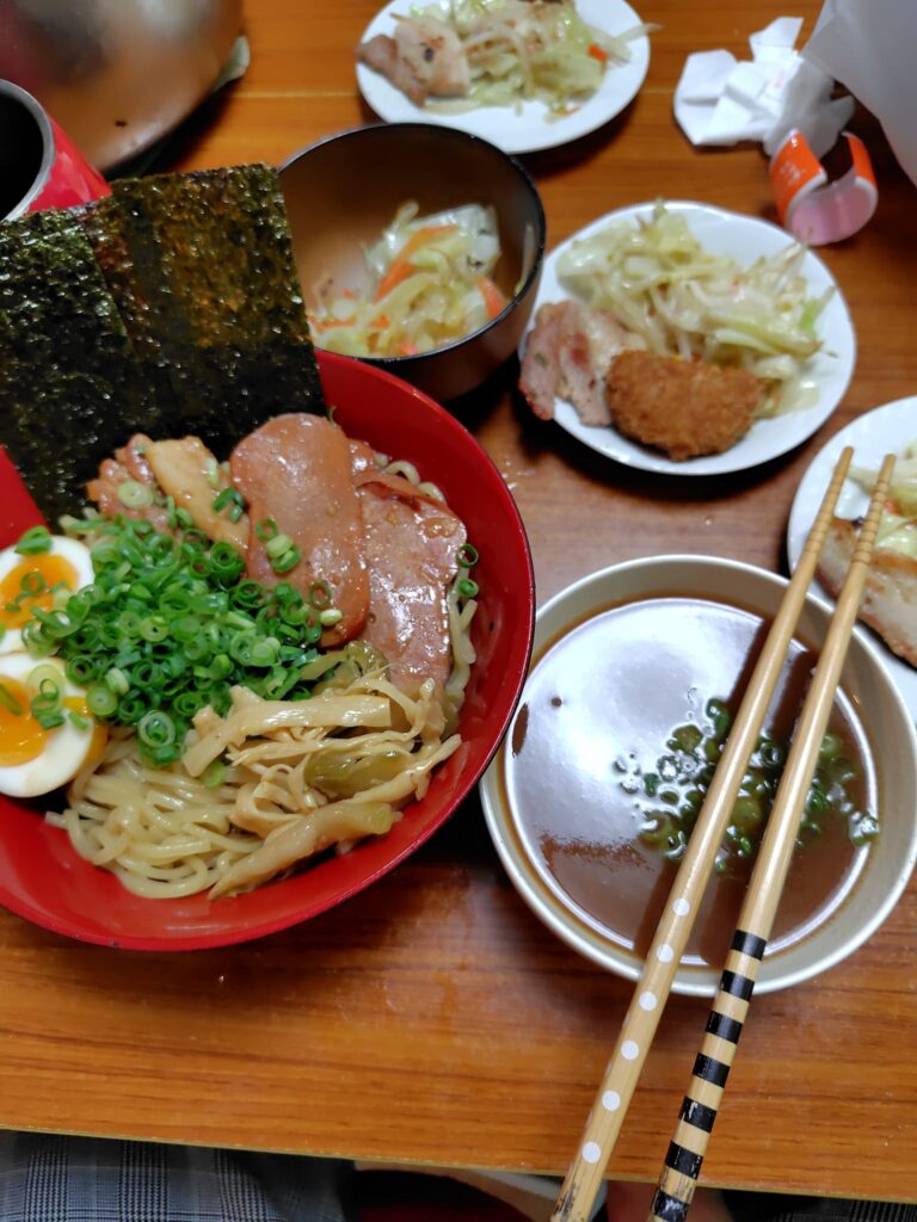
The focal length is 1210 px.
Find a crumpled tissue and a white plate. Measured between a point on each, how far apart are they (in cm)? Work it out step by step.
Crumpled tissue: pixel (761, 93), depth: about 63.1 cm
White plate: pixel (762, 433), depth: about 54.7 cm
Difference in the image plane: about 19.1 cm
Depth difference = 63.1 - 54.7 = 8.4 cm
Total distance = sqrt(difference in the image plane^2 + depth difference^2) = sqrt(19.1^2 + 8.4^2) = 20.9 cm
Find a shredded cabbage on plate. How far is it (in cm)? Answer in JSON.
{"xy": [705, 301], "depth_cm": 56.9}
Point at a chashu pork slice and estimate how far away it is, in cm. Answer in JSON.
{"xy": [306, 511], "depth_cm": 48.5}
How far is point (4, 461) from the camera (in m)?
0.487
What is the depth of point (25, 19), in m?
0.534
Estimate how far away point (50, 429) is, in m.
0.487
